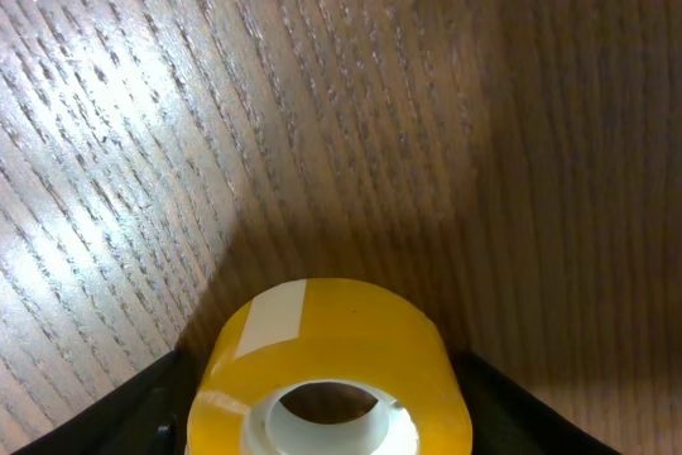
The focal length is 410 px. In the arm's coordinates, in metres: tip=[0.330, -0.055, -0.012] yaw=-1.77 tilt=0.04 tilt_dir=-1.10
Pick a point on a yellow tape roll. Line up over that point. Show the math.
Yellow tape roll: at (325, 330)
Where the gripper would land: (314, 372)
Offset right in the picture ≈ 0.001 m
Offset up in the picture ≈ 0.026 m
Picture right, in the arm's axes = (cos(yaw), sin(yaw)) = (cos(-1.77), sin(-1.77)) = (-0.198, -0.980)
Picture up, in the arm's axes = (-sin(yaw), cos(yaw)) = (0.980, -0.198)
Move = offset right * picture right + offset up * picture up = 0.001 * (-0.198, -0.980) + 0.026 * (0.980, -0.198) = (0.025, -0.006) m
Target = tip + move = (0.330, -0.055) + (0.025, -0.006) = (0.355, -0.061) m
Length of the move = sqrt(0.025^2 + (-0.006)^2) = 0.026 m
Already lined up (within 0.02 m)? 0.026 >= 0.02, so no
